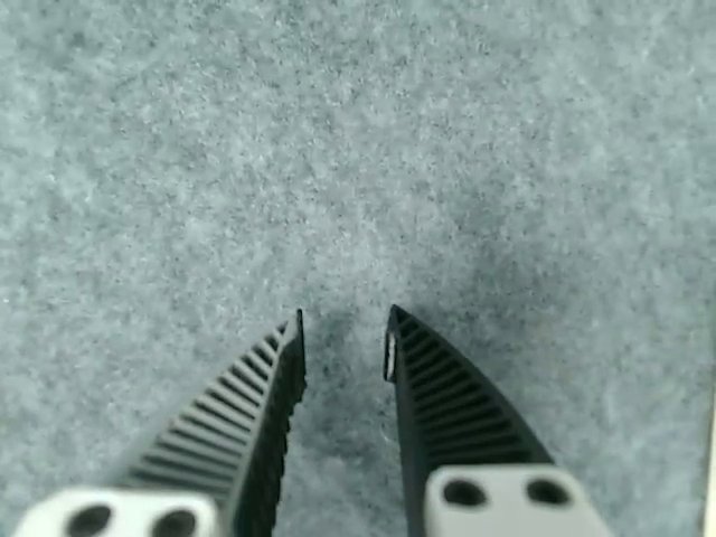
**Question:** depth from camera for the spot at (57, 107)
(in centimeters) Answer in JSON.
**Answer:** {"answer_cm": 12.9}

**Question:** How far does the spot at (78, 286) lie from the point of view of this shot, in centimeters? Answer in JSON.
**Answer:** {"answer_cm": 13.2}

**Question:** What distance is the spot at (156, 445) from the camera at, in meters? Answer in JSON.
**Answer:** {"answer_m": 0.087}

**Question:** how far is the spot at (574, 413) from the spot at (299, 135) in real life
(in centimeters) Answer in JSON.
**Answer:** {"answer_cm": 11.7}

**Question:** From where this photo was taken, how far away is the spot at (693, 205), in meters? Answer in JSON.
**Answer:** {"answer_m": 0.159}

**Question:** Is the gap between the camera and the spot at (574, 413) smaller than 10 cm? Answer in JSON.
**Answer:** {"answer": false}

